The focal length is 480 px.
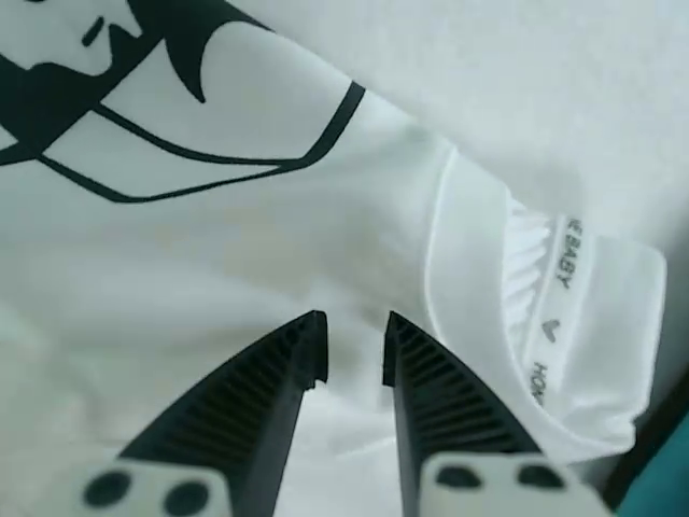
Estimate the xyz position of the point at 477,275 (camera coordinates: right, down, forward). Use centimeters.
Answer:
(3.7, 0.5, 14.8)

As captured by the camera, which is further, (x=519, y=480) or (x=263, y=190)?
(x=263, y=190)

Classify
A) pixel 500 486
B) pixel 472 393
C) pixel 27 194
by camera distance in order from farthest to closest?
1. pixel 27 194
2. pixel 472 393
3. pixel 500 486

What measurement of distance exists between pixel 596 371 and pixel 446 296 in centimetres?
5.9

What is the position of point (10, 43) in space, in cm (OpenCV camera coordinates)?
(-9.5, -5.9, 13.2)

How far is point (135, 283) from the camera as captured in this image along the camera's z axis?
5.66 inches

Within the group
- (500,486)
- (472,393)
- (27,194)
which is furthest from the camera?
(27,194)

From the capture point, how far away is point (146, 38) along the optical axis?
135 mm

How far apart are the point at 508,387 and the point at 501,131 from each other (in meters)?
0.079

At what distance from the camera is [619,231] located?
157mm

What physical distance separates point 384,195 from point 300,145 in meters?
0.029

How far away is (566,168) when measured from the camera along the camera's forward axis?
152 millimetres

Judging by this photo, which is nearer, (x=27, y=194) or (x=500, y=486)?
(x=500, y=486)

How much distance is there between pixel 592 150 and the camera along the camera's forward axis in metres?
0.152

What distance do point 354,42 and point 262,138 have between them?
0.039 meters

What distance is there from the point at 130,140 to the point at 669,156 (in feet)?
0.539

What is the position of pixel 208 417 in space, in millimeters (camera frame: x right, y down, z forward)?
(-28, 30, 92)

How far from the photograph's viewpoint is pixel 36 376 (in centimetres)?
14.6

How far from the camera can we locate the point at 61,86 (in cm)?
13.6

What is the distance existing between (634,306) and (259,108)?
13.2 centimetres

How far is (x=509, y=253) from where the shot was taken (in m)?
0.151

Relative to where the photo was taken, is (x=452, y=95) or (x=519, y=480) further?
(x=452, y=95)

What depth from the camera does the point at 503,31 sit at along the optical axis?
144mm
